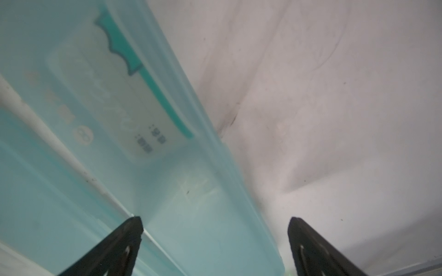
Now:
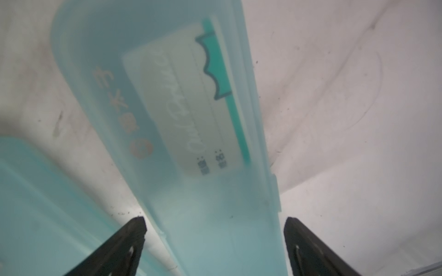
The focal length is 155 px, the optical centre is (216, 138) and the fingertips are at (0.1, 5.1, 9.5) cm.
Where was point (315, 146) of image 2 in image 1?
[280, 93]
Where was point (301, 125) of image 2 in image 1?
[259, 69]
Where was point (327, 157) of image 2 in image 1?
[298, 107]
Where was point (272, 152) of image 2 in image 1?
[231, 104]
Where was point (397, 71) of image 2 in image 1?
out of view
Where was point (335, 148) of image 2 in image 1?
[307, 94]
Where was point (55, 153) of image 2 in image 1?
[27, 118]
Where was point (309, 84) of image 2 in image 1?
[258, 16]
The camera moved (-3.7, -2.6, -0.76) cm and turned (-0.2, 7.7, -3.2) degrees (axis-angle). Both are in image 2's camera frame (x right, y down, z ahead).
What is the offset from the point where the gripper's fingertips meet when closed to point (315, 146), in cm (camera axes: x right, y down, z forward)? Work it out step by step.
Same point in image 1: (280, 93)
Lens distortion: small
With the camera's turn undone = (280, 93) rotated by (0.2, -7.7, 3.2) degrees = (259, 97)
Disparity in x = 259 - 315 = -56 px
Pixels from centre = 259 - 216 = 43 px
Depth = (focal length · move right - pixels from centre · move ahead) / disparity = (155 · (-3.7) - 43 · (-0.76)) / (-56) = (-573.5 - (-32.68)) / (-56) = -540.82 / (-56) = 9.7 cm
Right of the camera = (x - centre x) · depth / focal length = (315 - 216) · 9.7 / 155 = 6.2 cm
Down from the camera = (y - centre y) · depth / focal length = (146 - 138) · 9.7 / 155 = 0.5 cm
From the fingertips = (right, down, depth) - fingertips = (6.2, 0.5, 9.7) - (0.1, 5.1, 9.5) = (6.1, -4.6, 0.2) cm
Between the fingers? no
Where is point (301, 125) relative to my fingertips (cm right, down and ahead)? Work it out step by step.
Same point in image 1: (259, 69)
Lens distortion: small
With the camera's turn undone = (259, 69) rotated by (0.2, -7.7, 3.2) degrees = (241, 72)
Disparity in x = 241 - 301 = -60 px
Pixels from centre = 241 - 216 = 25 px
Depth = (focal length · move right - pixels from centre · move ahead) / disparity = (155 · (-3.7) - 25 · (-0.76)) / (-60) = (-573.5 - (-19)) / (-60) = -554.5 / (-60) = 9.2 cm
Right of the camera = (x - centre x) · depth / focal length = (301 - 216) · 9.2 / 155 = 5.0 cm
Down from the camera = (y - centre y) · depth / focal length = (125 - 138) · 9.2 / 155 = -0.8 cm
From the fingertips = (right, down, depth) - fingertips = (5.0, -0.8, 9.2) - (0.1, 5.1, 9.5) = (4.9, -5.9, -0.3) cm
Between the fingers? no
